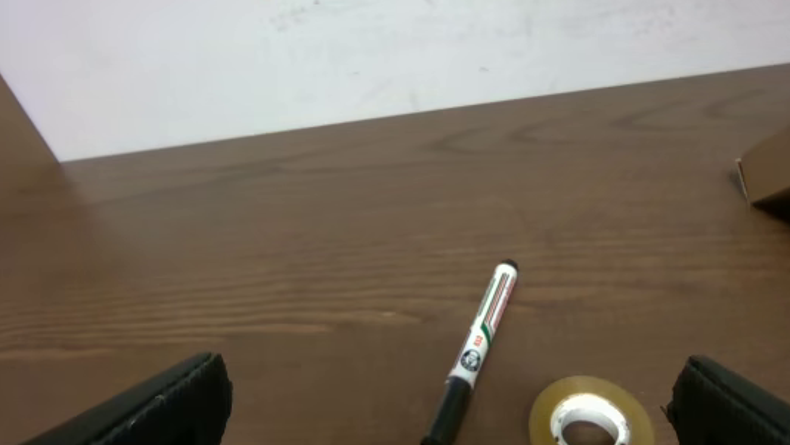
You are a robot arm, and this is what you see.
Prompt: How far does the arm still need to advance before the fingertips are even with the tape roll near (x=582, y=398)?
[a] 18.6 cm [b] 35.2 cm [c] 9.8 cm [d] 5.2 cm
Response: c

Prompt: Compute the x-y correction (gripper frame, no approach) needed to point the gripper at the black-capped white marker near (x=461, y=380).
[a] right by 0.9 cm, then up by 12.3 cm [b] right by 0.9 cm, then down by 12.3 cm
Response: b

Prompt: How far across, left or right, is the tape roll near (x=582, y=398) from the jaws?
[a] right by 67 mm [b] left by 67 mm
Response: a

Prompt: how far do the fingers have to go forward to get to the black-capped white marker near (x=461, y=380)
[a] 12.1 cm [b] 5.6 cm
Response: a

